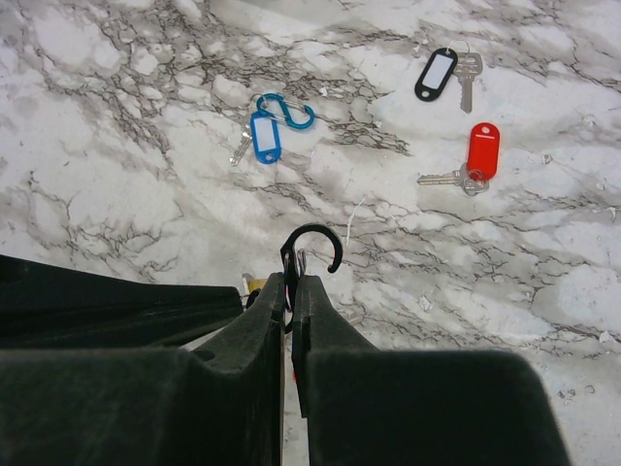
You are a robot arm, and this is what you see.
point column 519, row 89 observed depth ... 30 centimeters
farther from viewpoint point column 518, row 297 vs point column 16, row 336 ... Point column 518, row 297
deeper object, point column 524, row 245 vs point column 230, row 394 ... Point column 524, row 245
